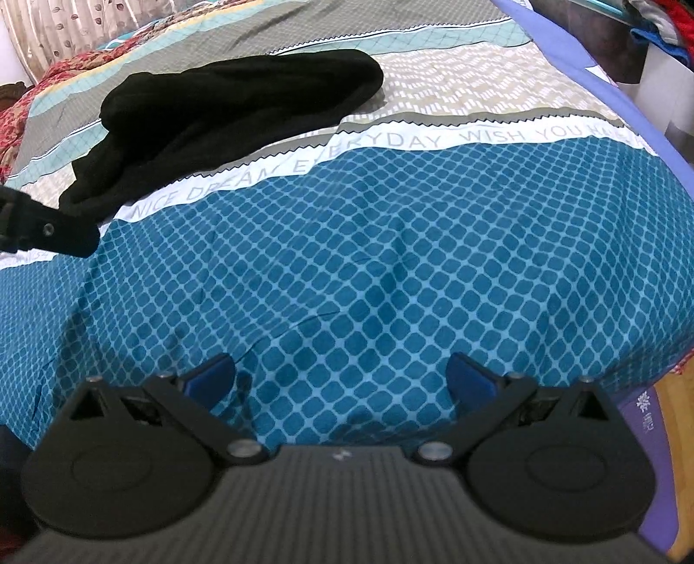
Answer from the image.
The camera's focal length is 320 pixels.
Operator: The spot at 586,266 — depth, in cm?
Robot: 14.1 cm.
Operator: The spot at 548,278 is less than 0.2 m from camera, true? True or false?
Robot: True
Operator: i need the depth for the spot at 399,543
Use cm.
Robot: That's 3.5 cm.
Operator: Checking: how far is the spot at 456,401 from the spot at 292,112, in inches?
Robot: About 11.4 in.
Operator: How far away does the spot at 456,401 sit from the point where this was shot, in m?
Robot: Its depth is about 0.135 m.
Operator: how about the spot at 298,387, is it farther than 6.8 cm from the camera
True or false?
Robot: True
